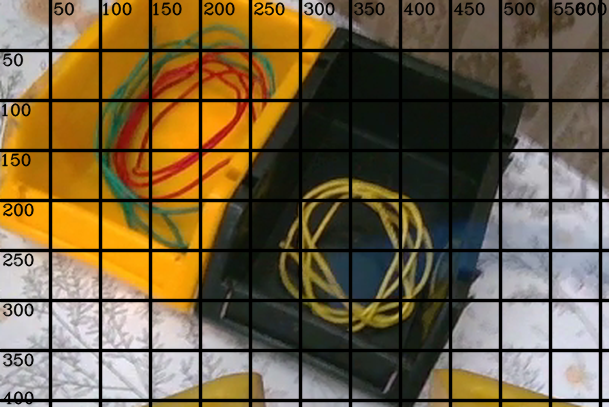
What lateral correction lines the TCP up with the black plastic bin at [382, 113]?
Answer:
Right: 2.9 cm
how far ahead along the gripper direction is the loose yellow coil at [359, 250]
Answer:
23.9 cm
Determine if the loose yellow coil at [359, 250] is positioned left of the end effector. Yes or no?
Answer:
No
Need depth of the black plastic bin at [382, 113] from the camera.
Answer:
39.1 cm
